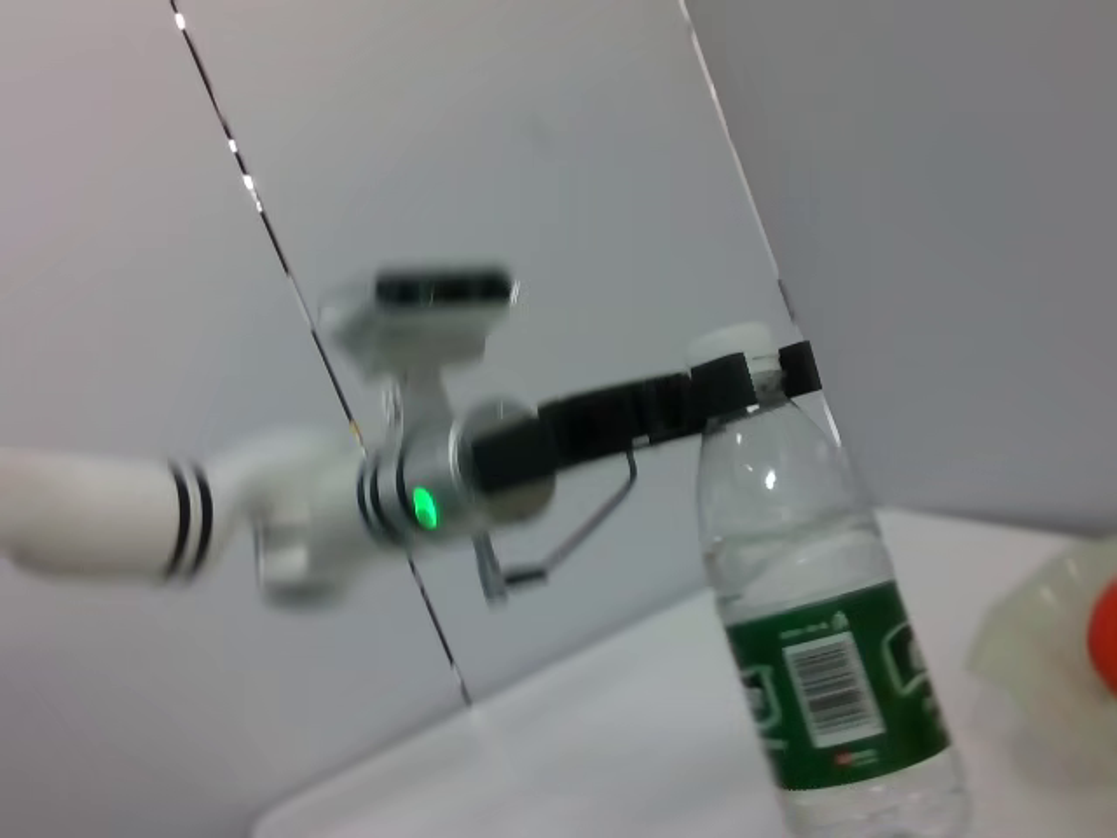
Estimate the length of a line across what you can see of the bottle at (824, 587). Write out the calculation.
True size ≈ 6.5 cm
Edges: (723, 621), (891, 566)
Apparent size = √((891 − 723)² + (621 − 566)²) = 177 px
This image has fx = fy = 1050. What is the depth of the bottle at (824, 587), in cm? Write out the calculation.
Depth = focal length × true size / apparent size = 1050 × 6.5 / 177 = 38.6 cm
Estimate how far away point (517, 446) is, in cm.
44.9
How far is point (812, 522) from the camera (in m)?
0.392
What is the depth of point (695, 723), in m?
0.690
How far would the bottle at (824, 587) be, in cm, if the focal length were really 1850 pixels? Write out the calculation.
Depth = focal length × true size / apparent size = 1850 × 6.5 / 177 = 67.9 cm
